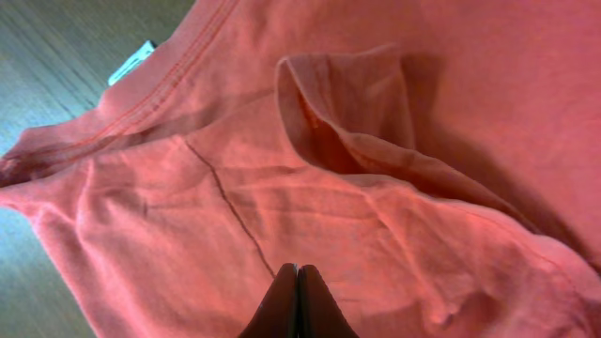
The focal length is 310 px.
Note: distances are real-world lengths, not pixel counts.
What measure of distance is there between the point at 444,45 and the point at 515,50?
1.13 inches

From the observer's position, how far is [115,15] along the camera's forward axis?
176 mm

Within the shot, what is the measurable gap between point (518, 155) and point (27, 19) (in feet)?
0.933

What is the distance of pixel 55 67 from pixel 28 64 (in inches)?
0.82

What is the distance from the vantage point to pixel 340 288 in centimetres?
14.9

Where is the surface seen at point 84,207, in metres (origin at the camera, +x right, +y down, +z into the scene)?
(-0.124, 0.023, 0.175)

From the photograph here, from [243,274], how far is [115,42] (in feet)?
0.496

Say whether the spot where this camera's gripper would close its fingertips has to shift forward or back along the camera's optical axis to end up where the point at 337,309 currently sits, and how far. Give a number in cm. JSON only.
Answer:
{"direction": "back", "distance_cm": 3.0}

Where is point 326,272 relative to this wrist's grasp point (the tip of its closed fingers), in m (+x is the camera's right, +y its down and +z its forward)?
(0.014, 0.017, 0.055)

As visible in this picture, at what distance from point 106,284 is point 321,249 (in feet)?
0.425

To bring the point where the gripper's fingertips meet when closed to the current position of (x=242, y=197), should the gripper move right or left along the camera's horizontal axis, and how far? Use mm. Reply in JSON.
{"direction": "left", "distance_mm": 28}

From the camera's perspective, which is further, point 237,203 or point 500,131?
point 237,203

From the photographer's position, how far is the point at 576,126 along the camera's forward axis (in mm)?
127

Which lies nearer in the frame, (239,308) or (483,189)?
(483,189)

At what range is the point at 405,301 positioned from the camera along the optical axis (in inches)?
5.64

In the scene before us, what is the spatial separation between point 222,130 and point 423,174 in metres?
0.100

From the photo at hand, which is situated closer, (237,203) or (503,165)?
(503,165)

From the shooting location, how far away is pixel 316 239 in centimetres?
15.0

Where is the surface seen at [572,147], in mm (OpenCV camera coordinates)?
(116, -8, 128)

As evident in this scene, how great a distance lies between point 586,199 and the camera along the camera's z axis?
0.127 m

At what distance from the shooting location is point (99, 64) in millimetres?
179

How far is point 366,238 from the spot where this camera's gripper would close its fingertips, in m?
0.061

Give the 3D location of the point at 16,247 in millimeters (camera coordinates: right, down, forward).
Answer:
(-180, 51, 193)

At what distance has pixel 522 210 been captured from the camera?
0.134 m

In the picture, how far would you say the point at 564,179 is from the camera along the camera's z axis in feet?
0.422
